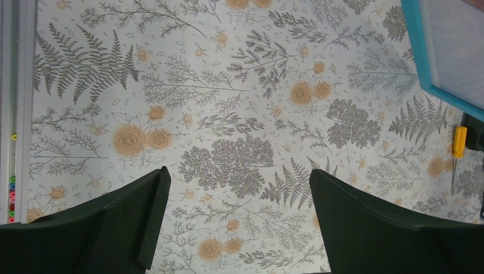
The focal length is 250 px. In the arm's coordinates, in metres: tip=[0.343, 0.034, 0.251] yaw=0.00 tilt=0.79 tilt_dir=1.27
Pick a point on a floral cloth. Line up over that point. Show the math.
Floral cloth: pixel (244, 92)
Where the gripper would land: (196, 133)
Offset right in the picture ≈ 0.075 m
Offset up in the picture ≈ 0.062 m
Picture right, in the arm's axes = (cos(yaw), sin(yaw)) = (cos(0.00), sin(0.00)) = (1.000, 0.000)
Picture up, in the arm's axes = (-sin(yaw), cos(yaw)) = (0.000, 1.000)
Move = offset right × picture right + offset up × picture up = 0.075 × (1.000, 0.000) + 0.062 × (0.000, 1.000) = (0.075, 0.062) m
Target = tip + move = (0.343, 0.034) + (0.075, 0.062) = (0.418, 0.096) m
Distance to move = √(0.075² + 0.062²) = 0.097 m
Lined up before the move (within 0.02 m)? 0.097 ≥ 0.02, so no
